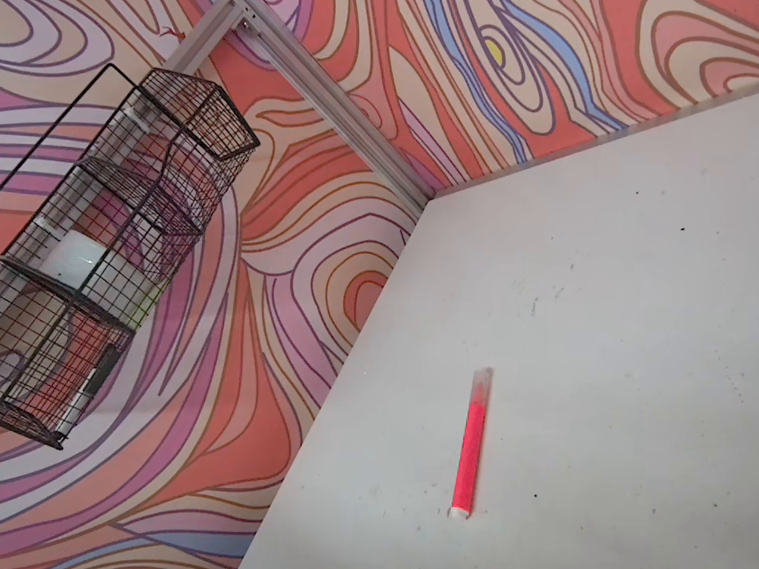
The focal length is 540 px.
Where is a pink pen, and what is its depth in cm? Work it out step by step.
Location: (485, 373)
Endpoints: (460, 516), (486, 368)
Apparent size = sqrt((486 - 460)^2 + (516 - 368)^2) = 150 px
Real size: about 13.7 cm
Depth = focal length * real size / apparent size = 540 * 13.7 / 150 = 49.3 cm
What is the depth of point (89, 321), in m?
0.61
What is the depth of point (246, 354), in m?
0.73
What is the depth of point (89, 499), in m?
0.62
